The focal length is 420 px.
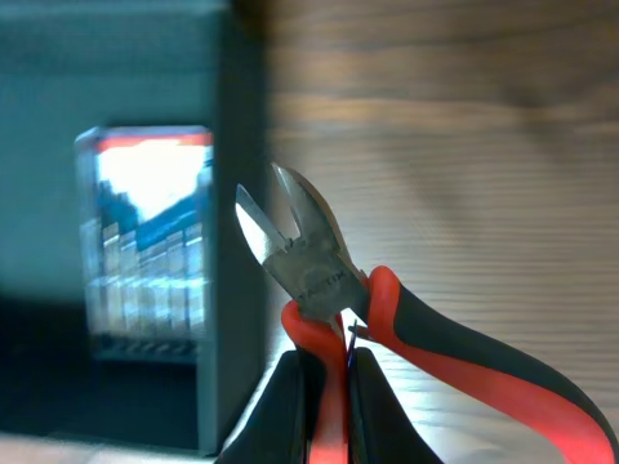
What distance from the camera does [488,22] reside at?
0.694 ft

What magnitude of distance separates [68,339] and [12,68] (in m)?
0.170

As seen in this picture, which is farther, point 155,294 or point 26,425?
point 155,294

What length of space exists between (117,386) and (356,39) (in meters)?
0.237

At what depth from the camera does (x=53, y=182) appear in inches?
10.29

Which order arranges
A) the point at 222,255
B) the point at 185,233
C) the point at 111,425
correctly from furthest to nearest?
the point at 185,233, the point at 111,425, the point at 222,255

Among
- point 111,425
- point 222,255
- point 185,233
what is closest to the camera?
point 222,255

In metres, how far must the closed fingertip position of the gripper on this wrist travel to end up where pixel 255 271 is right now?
0.140

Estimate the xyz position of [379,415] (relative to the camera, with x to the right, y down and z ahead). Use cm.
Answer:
(1.1, 2.9, 6.7)

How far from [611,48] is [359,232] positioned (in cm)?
15.8

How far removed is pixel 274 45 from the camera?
0.231 metres

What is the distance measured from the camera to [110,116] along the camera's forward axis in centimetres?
25.0

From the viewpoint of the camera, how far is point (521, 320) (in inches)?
8.94

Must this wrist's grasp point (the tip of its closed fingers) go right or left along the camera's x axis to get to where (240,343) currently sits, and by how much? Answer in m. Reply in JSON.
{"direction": "left", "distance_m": 0.037}

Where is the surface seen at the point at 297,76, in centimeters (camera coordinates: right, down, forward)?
(-0.7, -8.6, 23.1)

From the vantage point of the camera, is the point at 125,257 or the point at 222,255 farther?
the point at 125,257

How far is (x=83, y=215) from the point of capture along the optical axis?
26.0 cm

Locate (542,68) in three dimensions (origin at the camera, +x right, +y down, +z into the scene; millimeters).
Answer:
(120, -84, 210)

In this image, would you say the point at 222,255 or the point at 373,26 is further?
the point at 373,26

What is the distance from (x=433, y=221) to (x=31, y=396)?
24.4cm

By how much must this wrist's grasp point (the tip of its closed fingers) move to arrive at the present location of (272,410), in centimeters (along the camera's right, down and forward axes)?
(-0.9, -0.5, -2.6)

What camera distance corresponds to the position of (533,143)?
21.5 centimetres

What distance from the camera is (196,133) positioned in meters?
0.241

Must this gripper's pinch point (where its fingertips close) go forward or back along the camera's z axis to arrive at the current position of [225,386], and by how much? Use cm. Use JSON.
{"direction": "forward", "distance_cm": 9.6}

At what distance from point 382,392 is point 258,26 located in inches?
8.48

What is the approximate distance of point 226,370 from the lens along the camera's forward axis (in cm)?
19.2

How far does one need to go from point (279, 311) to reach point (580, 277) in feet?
0.553
